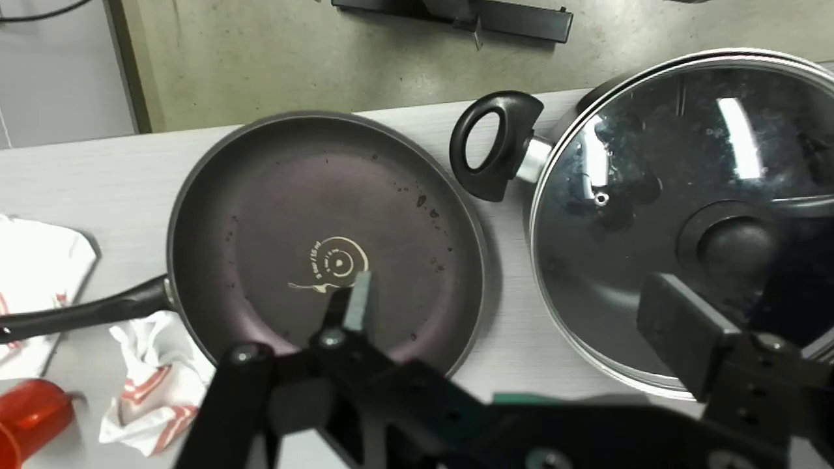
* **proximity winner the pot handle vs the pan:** pot handle
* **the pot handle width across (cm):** 5.6
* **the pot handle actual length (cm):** 7.9
